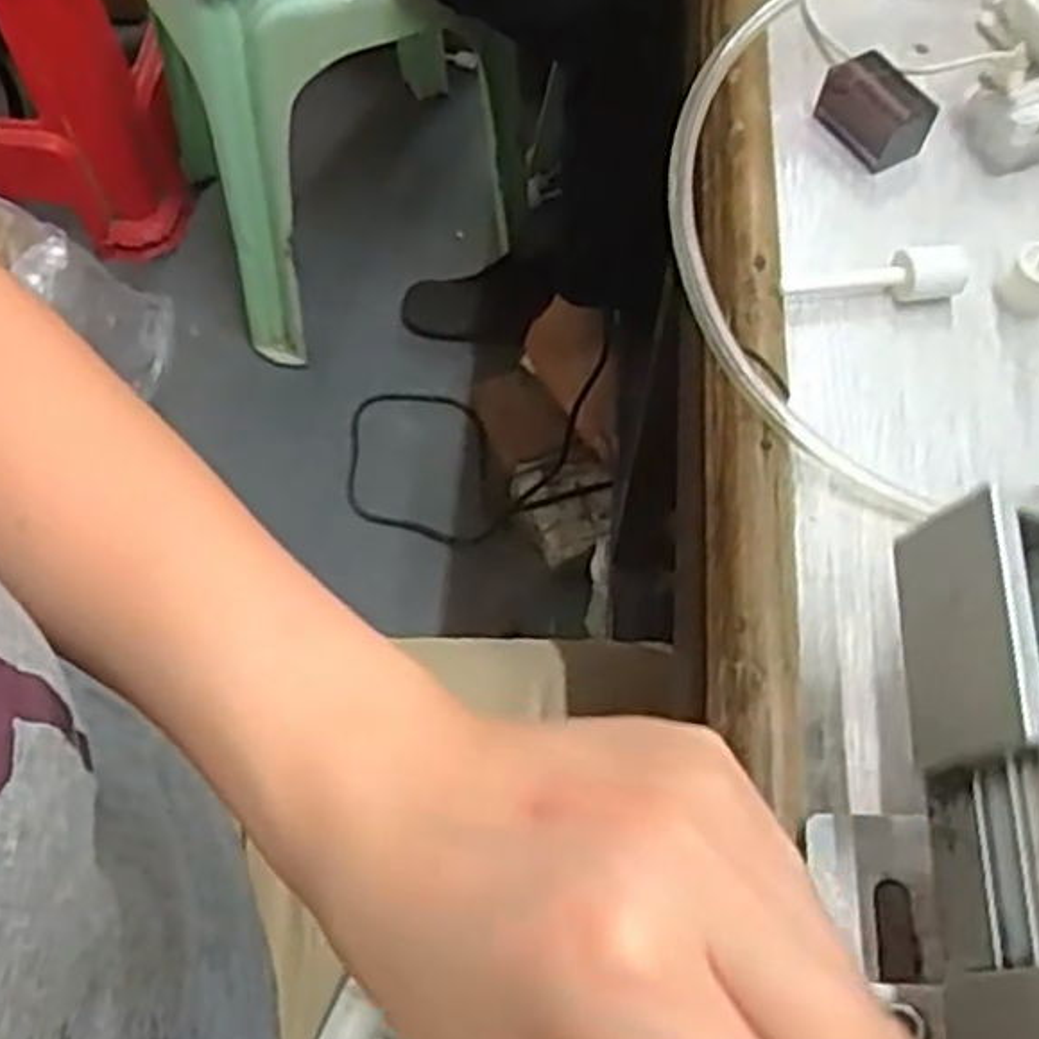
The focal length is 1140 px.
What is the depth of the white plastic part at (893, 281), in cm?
39.8
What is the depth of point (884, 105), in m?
0.425
